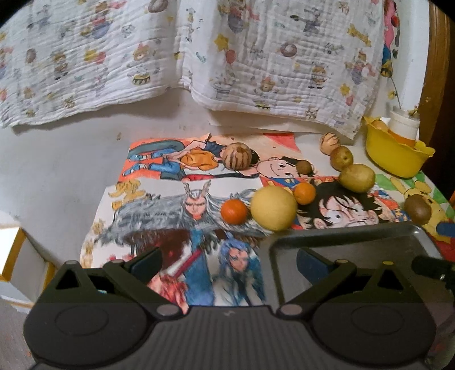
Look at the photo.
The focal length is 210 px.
Estimate the camera's range to the yellow bowl.
Somewhere near 36.5 centimeters.
Checking: how far is the large yellow fruit near (273, 209) from the striped round fruit near (237, 156)?
~14.4 centimeters
What's the depth of the striped round fruit near (237, 156) in this frame?
Maybe 35.3 centimeters.
Of the patterned cloth and the large yellow fruit near (273, 209), which one is farther from the camera?
The patterned cloth, I'd say.
